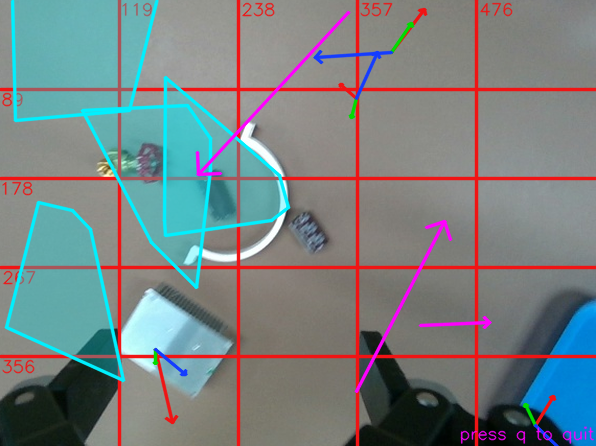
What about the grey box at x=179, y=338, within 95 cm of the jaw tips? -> Yes.
